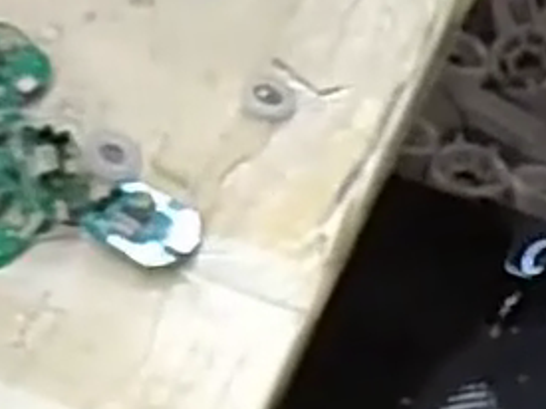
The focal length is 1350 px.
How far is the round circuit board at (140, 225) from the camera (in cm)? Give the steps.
Edges: (99, 199), (194, 254)
Physical size ≈ 3.6 cm
Apparent size = √((194 − 99)² + (254 − 199)²) = 110 px
Depth = focal length × physical size / apparent size = 1350 × 3.6 / 110 = 44.2 cm
